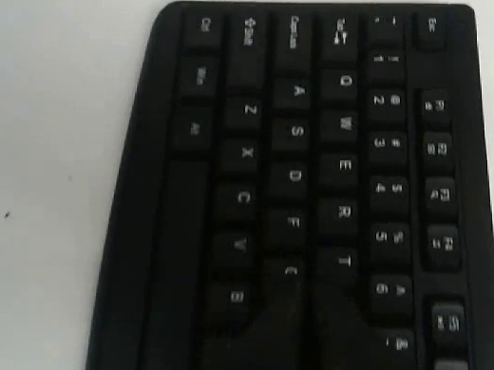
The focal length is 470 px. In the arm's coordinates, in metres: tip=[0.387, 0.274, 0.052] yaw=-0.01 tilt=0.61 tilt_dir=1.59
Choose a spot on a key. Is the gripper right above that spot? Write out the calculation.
Key: at (294, 27)
Spot straight below the gripper: (305, 330)
Gap right in the image ≈ -0.006 m
Gap up in the image ≈ 0.122 m
Image right, in the arm's axes = (cos(yaw), sin(yaw)) = (cos(-0.01), sin(-0.01)) = (1.000, -0.010)
Image up, in the arm's axes = (-sin(yaw), cos(yaw)) = (0.010, 1.000)
Move = gap right × image right + gap up × image up = -0.006 × (1.000, -0.010) + 0.122 × (0.010, 1.000) = (-0.005, 0.122) m
Goal = tip + move = (0.387, 0.274) + (-0.005, 0.122) = (0.382, 0.396) m
Length of the move = √((-0.005)² + 0.122²) = 0.122 m
Lined up (within 0.02 m)? 0.122 ≥ 0.02, so no
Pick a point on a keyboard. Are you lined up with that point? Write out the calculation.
Keyboard: at (305, 144)
Spot straight below the gripper: (305, 330)
Gap right in the image ≈ -0.002 m
Gap up in the image ≈ 0.069 m
Image right, in the arm's axes = (cos(yaw), sin(yaw)) = (cos(-0.01), sin(-0.01)) = (1.000, -0.010)
Image up, in the arm's axes = (-sin(yaw), cos(yaw)) = (0.010, 1.000)
Move = gap right × image right + gap up × image up = -0.002 × (1.000, -0.010) + 0.069 × (0.010, 1.000) = (-0.001, 0.069) m
Goal = tip + move = (0.387, 0.274) + (-0.001, 0.069) = (0.386, 0.343) m
Length of the move = √((-0.001)² + 0.069²) = 0.069 m
Lined up (within 0.02 m)? 0.069 ≥ 0.02, so no
